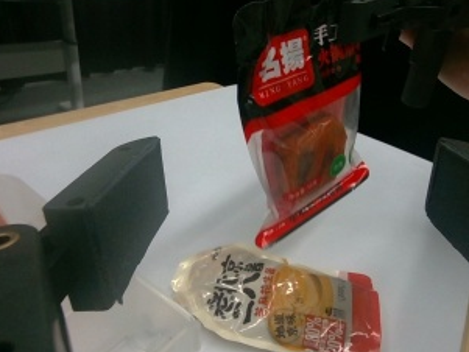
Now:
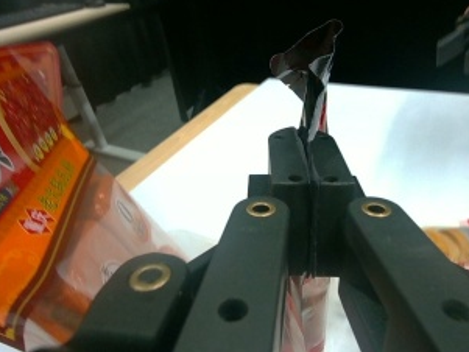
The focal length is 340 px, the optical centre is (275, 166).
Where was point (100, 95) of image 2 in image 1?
[99, 64]
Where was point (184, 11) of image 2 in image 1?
[199, 7]
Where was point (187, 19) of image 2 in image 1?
[199, 15]
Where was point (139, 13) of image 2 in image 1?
out of view
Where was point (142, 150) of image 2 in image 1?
hidden
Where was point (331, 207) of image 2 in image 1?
on the gripper
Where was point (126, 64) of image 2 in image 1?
[136, 43]
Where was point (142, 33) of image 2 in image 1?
[162, 20]
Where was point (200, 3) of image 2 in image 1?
[216, 5]
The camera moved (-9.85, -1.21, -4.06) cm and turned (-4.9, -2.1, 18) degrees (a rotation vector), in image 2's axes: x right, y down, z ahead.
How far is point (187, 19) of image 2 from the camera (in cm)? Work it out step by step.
In image 1: (199, 15)
Lens distortion: small
With the camera's turn undone = (199, 15) rotated by (4.9, 2.1, -18) degrees = (160, 11)
Parallax in x = 160 - 187 = -27 px
Pixels from centre = 160 - 275 = -115 px
Depth = (focal length * move right - pixels from centre * move ahead) / parallax = (340 * (-9.85) - (-115) * (-4.06)) / (-27) = (-3349 - 466.9) / (-27) = -3815.9 / (-27) = 141.3 cm
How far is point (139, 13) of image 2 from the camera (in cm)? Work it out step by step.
In image 1: out of view, so can't triangulate
Depth by eye ~ 133.1 cm
